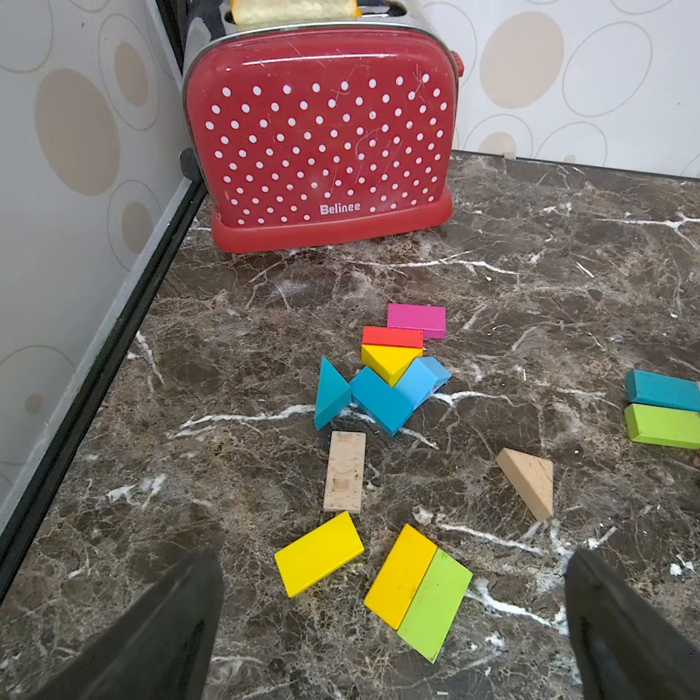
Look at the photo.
[INFO] finger-to-yellow brick near (390, 360) gap: 266 mm
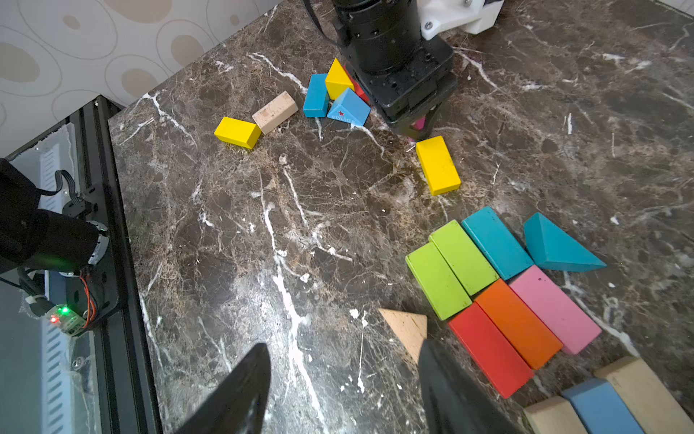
[INFO] finger-to-yellow brick near (432, 151) gap: 228 mm
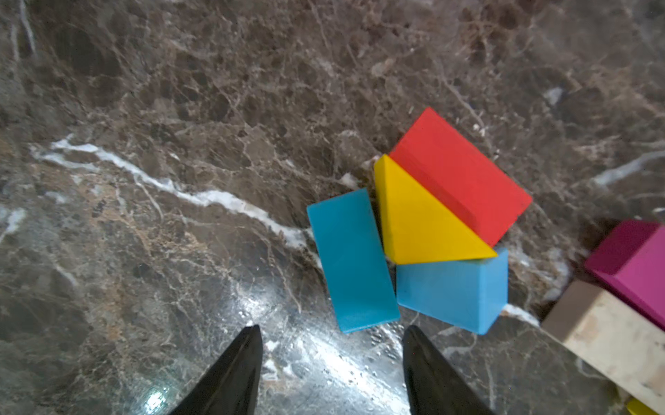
[INFO] finger-to-teal block near (343, 221) gap: 46 mm
